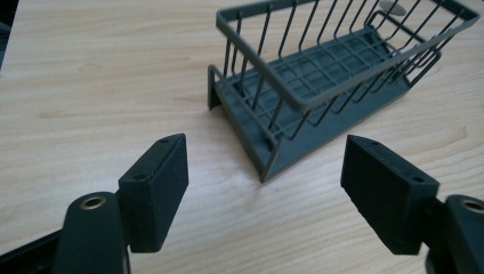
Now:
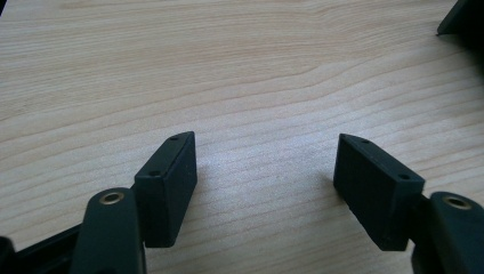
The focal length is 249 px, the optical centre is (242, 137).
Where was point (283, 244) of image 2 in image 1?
out of view
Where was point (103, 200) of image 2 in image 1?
on the gripper
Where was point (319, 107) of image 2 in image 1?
[227, 210]
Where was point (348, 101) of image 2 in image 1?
[247, 204]
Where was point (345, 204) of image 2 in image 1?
on the gripper
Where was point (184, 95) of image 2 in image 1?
hidden
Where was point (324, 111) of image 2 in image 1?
[230, 212]
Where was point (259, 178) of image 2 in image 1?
[183, 265]
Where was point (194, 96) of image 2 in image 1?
hidden
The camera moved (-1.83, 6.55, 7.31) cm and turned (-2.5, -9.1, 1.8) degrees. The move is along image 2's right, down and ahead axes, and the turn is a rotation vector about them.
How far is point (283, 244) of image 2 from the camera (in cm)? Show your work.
In image 1: out of view, so can't triangulate
Depth ≈ 9.7 cm
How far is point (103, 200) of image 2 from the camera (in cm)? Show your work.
In image 1: it moves with the camera, so can't triangulate
Depth ≈ 6.3 cm
